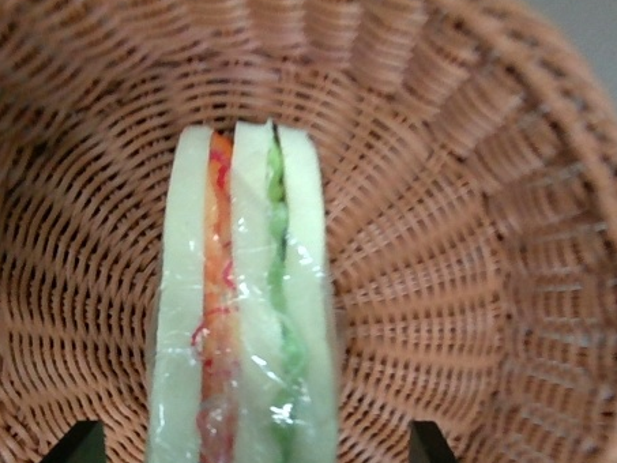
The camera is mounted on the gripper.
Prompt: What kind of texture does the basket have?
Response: Woven, like wicker

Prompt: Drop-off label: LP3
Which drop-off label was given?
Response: LP3

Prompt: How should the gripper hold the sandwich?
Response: Gently, without squashing it

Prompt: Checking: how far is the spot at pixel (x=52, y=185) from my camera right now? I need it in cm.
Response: roughly 21.0 cm

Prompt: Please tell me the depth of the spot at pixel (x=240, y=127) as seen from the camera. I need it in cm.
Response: roughly 18.3 cm

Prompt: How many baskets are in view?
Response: One

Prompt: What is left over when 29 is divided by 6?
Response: Dividing 29 by 6 leaves a remainder of 5.

